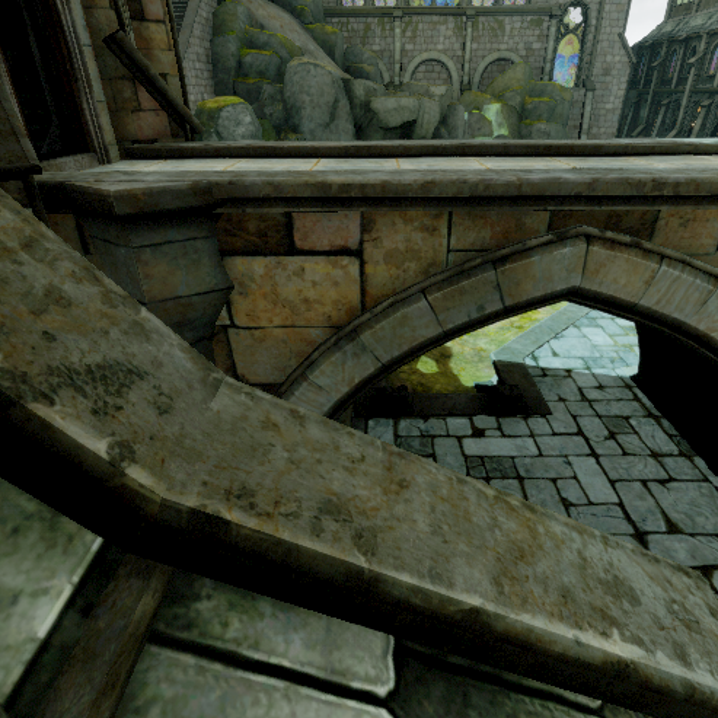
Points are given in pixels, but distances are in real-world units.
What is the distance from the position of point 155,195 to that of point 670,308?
566cm

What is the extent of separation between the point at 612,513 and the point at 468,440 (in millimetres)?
2585

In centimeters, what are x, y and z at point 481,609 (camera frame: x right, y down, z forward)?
(34, 69, 131)

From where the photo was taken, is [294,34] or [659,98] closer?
[294,34]

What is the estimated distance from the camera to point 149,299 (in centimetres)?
501

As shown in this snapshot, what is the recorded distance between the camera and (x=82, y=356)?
119cm

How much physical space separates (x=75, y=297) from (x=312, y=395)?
4.73 meters

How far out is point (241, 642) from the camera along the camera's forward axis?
117 centimetres

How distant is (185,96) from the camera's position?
9.84 meters

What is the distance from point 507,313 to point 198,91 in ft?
74.7

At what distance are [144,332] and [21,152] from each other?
4.13 meters

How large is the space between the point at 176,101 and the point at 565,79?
34.3 metres

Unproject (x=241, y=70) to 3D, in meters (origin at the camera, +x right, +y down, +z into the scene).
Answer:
(-6.14, -15.19, 23.94)

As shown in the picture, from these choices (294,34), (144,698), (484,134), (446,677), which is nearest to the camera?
(144,698)

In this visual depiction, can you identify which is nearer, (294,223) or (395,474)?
(395,474)

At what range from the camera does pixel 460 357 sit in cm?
1325

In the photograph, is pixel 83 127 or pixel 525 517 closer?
pixel 525 517

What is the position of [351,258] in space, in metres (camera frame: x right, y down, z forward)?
(-0.07, -1.14, 5.17)

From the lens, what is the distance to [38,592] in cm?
100

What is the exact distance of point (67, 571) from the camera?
1.06 metres

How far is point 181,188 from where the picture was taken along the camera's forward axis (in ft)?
15.0

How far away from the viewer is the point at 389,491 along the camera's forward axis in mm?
1515

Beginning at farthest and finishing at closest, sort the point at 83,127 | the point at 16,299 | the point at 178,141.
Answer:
1. the point at 178,141
2. the point at 83,127
3. the point at 16,299
